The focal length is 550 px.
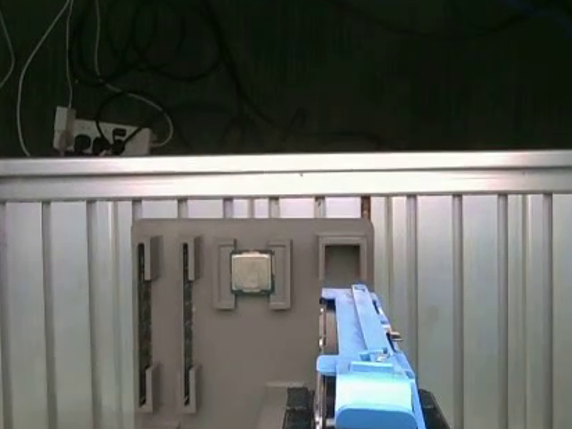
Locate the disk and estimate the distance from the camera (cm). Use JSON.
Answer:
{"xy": [365, 396], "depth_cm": 12.3}

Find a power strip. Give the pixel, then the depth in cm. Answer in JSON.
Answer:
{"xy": [95, 132], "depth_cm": 130.8}

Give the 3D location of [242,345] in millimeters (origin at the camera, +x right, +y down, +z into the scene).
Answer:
(-37, 111, 476)

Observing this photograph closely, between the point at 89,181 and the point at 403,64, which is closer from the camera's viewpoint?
the point at 89,181

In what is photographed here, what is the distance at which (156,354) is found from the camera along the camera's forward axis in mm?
481

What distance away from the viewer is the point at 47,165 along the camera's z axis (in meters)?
0.490

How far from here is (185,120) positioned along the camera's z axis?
131.4cm

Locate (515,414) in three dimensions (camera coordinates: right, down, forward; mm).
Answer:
(201, 176, 468)

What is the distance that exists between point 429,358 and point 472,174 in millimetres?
165

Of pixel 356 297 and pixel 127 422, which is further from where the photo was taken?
pixel 127 422

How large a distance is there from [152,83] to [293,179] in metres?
0.945

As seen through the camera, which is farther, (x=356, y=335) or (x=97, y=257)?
(x=97, y=257)

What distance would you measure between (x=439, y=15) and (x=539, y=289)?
3.149 feet

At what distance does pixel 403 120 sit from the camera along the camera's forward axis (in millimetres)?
1269

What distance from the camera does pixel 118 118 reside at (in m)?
1.331

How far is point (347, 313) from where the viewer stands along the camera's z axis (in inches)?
7.76

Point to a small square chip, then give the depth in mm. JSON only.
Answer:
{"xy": [253, 272], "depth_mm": 461}

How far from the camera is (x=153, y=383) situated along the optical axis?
46.9cm

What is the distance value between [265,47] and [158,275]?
3.037 ft

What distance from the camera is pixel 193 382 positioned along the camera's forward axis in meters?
0.462
